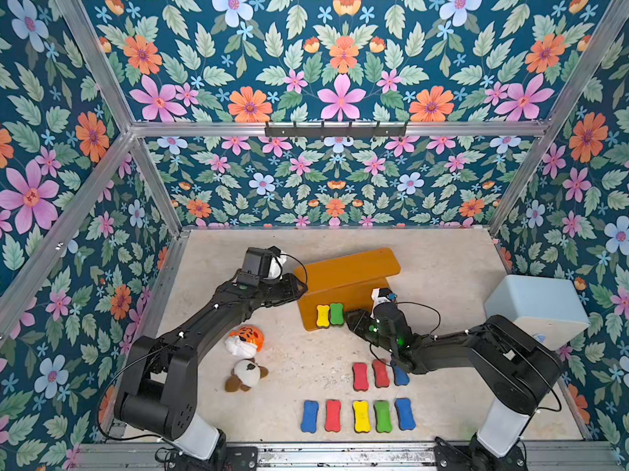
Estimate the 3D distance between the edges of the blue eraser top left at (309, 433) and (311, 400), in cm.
7.4
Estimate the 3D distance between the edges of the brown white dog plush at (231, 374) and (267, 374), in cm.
9.1
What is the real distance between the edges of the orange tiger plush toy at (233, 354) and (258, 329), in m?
0.090
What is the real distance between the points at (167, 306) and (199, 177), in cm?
42.9
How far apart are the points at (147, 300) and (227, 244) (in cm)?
32.1
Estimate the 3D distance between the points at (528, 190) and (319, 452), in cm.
100.8
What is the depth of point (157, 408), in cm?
45.0
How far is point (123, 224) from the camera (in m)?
0.969
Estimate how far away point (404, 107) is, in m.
0.927
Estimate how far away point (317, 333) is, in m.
0.966
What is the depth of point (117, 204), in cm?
93.8
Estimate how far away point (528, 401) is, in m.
0.465
